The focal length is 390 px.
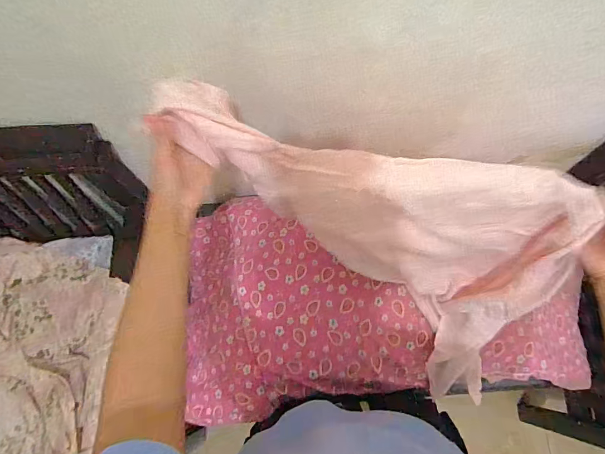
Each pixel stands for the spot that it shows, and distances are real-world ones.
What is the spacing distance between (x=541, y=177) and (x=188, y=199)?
0.439 metres

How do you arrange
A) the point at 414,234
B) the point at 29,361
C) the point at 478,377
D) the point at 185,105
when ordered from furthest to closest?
the point at 29,361
the point at 478,377
the point at 414,234
the point at 185,105

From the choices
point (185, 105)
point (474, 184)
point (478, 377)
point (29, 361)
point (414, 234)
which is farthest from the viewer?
point (29, 361)

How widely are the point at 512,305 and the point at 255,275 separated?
0.483 m

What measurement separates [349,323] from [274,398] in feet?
0.649

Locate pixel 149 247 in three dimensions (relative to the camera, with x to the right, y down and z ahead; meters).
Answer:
(-0.164, 0.022, 0.434)

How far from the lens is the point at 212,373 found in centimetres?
80.6

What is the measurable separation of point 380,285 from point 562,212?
359mm

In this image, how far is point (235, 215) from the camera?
0.898 m

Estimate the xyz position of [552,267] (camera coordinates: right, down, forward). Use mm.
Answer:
(357, 58, 521)

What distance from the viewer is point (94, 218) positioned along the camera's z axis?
0.926 meters

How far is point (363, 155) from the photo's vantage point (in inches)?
19.96

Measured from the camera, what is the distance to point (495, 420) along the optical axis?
123.8 centimetres

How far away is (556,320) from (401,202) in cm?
54.6

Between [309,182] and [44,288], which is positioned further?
[44,288]

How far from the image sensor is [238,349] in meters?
0.767

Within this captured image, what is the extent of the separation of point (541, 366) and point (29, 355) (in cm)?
110.0

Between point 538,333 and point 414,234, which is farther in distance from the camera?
point 538,333

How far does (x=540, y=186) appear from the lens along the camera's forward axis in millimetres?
471

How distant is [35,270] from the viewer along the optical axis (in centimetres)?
98.4

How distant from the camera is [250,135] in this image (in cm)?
47.4

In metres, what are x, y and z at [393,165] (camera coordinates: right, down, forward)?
(0.123, -0.083, 0.507)

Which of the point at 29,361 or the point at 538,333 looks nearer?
the point at 538,333
